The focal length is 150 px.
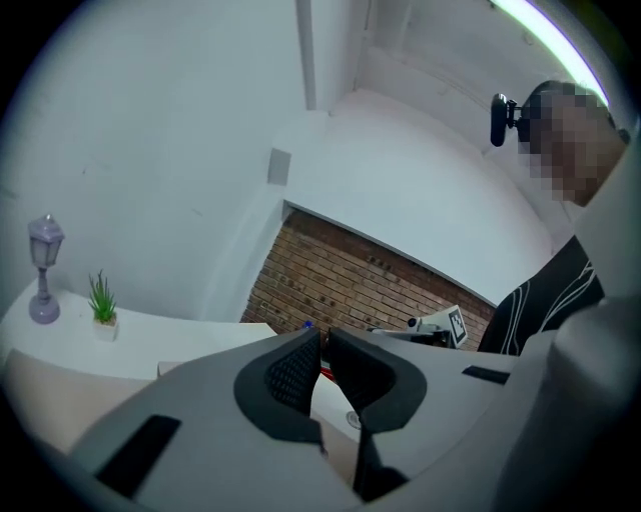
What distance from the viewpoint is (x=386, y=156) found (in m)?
0.991

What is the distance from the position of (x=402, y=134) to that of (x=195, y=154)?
4.887 ft

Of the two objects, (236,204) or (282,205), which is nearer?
(236,204)

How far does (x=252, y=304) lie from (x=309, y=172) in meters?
1.037

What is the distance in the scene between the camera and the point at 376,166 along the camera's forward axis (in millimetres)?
982

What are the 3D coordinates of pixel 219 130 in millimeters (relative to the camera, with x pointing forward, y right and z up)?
(427, -402, 497)

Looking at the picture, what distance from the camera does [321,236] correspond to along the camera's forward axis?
3.526 feet

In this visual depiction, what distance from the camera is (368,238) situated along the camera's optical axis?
0.975 metres

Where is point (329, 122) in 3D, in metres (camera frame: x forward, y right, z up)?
(1.033, 0.064, 1.129)

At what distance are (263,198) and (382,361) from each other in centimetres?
102.5

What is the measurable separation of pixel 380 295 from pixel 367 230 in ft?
1.536

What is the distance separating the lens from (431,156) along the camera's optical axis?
0.991m

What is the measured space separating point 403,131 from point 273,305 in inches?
71.24

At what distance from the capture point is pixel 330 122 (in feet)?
3.398

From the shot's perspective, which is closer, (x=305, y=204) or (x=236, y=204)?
(x=236, y=204)

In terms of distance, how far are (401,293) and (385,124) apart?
56.84 inches

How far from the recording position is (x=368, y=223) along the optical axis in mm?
939

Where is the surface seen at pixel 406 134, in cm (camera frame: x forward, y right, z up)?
(101.7, 74.7, 107.3)

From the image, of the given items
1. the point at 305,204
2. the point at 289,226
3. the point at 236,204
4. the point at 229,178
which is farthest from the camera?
the point at 289,226

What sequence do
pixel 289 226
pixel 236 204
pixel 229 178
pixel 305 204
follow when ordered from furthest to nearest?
1. pixel 289 226
2. pixel 305 204
3. pixel 236 204
4. pixel 229 178

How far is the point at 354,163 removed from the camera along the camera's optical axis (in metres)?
0.987

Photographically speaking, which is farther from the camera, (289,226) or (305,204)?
(289,226)

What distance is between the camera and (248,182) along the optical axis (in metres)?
0.766
